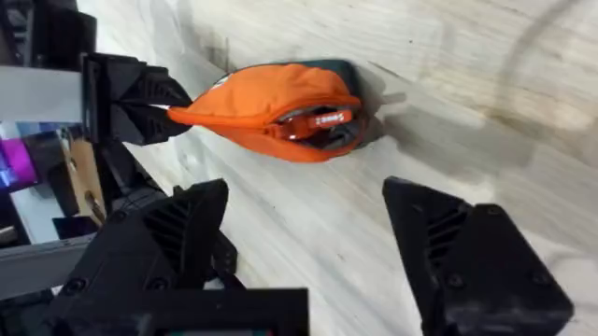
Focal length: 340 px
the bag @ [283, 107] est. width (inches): 3
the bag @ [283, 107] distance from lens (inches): 9
